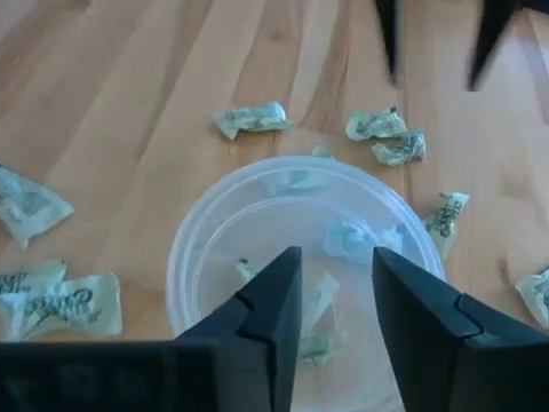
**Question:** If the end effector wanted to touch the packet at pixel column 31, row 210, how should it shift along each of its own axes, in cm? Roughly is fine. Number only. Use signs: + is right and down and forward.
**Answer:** (-17, 2, 10)

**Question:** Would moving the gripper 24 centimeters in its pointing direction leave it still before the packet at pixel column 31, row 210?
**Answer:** Nope

